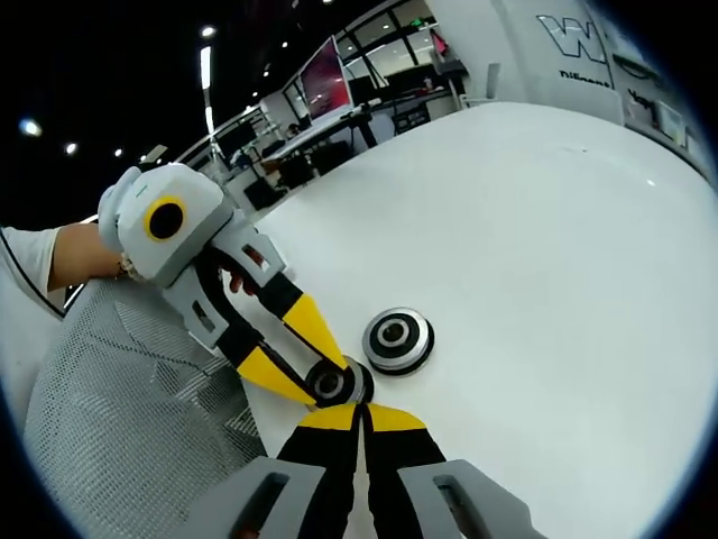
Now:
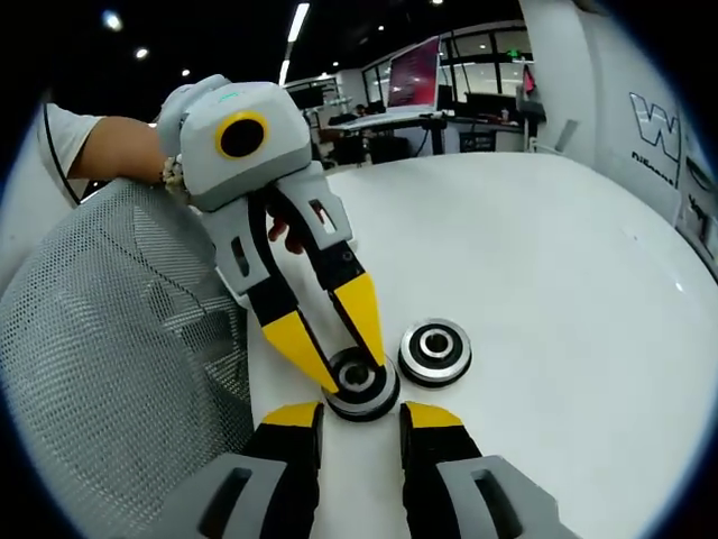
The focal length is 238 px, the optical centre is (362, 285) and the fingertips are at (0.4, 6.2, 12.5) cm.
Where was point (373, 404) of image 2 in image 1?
[349, 404]
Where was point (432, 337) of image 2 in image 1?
[388, 329]
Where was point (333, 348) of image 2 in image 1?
[307, 367]
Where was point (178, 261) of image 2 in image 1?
[167, 337]
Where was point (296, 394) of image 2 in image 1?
[294, 417]
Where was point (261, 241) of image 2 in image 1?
[217, 297]
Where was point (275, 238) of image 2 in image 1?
[236, 289]
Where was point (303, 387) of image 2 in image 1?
[295, 409]
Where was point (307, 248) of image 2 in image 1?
[253, 290]
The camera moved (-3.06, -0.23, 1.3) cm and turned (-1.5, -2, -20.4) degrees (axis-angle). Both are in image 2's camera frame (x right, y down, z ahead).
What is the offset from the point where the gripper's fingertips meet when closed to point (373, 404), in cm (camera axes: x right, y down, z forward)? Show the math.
Same point in image 1: (349, 404)
Lens distortion: too large to triangulate
Estimated depth ~ 11.3 cm
Right of the camera ~ 0.6 cm
Down from the camera ~ 6.2 cm
From the fingertips = (right, down, depth) - fingertips = (0.6, 6.2, 11.3) - (0.4, 6.2, 12.5) = (0.2, 0.0, -1.2) cm
If I closed now, would that point be between the fingertips? yes
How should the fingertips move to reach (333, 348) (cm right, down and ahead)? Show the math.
Same point in image 1: (307, 367)
Lens distortion: too large to triangulate
Estimated depth ~ 16.0 cm
Right of the camera ~ -2.0 cm
Down from the camera ~ 4.4 cm
From the fingertips = (right, down, depth) - fingertips = (-2.0, 4.4, 16.0) - (0.4, 6.2, 12.5) = (-2.4, -1.8, 3.5) cm
If I closed now, would that point be between the fingertips? no
